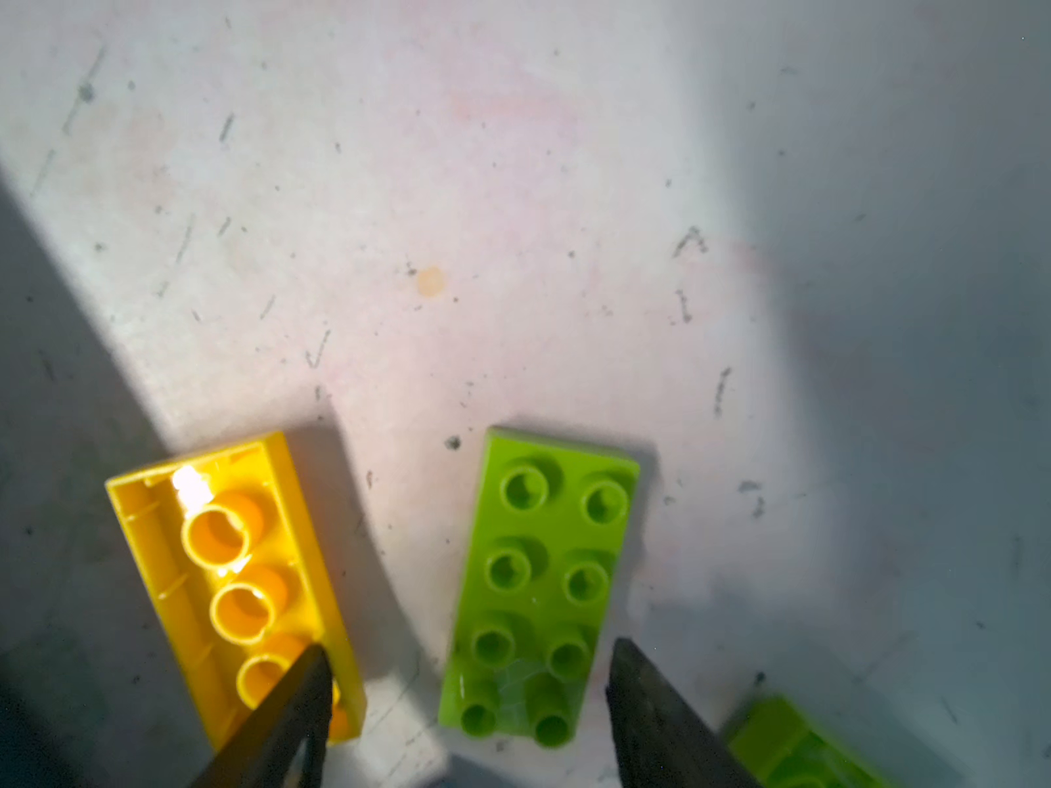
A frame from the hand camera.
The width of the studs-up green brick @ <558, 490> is 3cm.
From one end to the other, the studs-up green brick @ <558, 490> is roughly 6cm.
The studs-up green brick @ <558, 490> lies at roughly 9cm from the camera.
